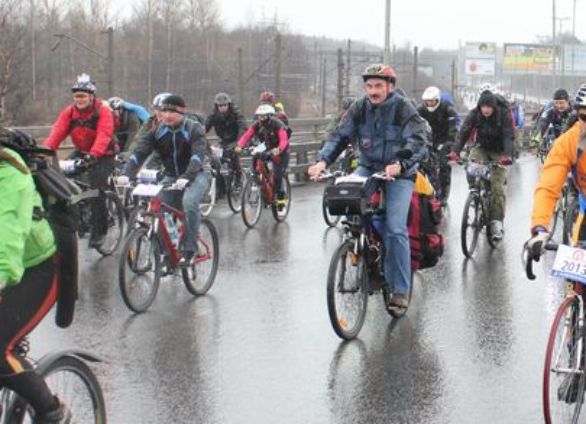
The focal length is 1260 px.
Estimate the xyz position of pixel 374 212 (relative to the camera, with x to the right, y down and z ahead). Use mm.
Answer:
(623, 0, 9697)

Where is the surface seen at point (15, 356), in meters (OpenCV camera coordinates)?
(-1.07, 0.56, 4.93)

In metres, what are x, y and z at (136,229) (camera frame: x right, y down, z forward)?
(-1.33, 0.15, 10.84)

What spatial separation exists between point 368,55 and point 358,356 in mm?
53973

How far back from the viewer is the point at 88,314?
409 inches

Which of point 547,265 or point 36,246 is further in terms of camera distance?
point 547,265

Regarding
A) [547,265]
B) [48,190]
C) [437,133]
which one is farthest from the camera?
[437,133]

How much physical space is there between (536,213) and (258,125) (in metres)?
12.5

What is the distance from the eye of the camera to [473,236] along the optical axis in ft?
47.1

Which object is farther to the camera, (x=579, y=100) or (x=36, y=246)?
(x=579, y=100)

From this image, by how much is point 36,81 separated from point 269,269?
67459mm

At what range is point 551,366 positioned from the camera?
622cm

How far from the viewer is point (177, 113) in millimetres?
11671

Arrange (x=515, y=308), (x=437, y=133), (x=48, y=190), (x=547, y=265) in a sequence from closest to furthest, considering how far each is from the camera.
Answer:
(x=48, y=190), (x=515, y=308), (x=547, y=265), (x=437, y=133)

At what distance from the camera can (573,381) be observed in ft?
21.4

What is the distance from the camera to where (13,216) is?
15.5 ft

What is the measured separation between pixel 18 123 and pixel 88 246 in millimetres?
36706

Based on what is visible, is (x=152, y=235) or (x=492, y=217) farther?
(x=492, y=217)

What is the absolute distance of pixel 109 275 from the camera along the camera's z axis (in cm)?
1268

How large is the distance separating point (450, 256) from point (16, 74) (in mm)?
38734

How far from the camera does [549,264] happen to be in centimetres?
1360

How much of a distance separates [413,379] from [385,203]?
2.13 meters

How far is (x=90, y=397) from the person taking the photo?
554cm
